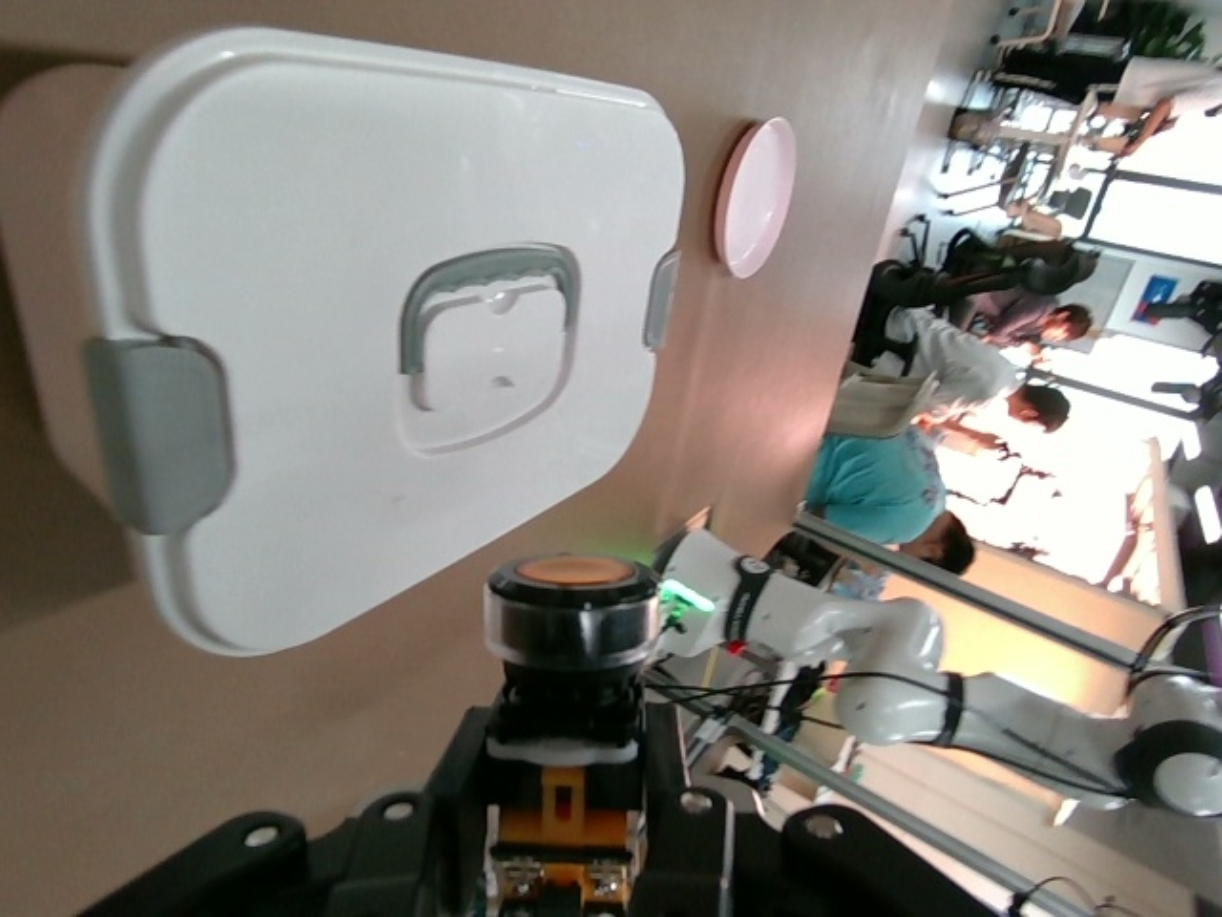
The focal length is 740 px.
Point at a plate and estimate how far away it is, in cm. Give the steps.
Pixel: (757, 182)
Endpoints: (735, 274), (774, 118)
Span in pixels = sqrt((774 - 735)^2 + (274 - 118)^2) = 161 px
Actual span ≈ 17.2 cm
Distance = focal length * actual span / span in pixels = 740 * 17.2 / 161 = 79.1 cm
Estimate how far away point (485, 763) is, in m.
0.142
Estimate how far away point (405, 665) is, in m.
0.641
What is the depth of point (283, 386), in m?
0.258
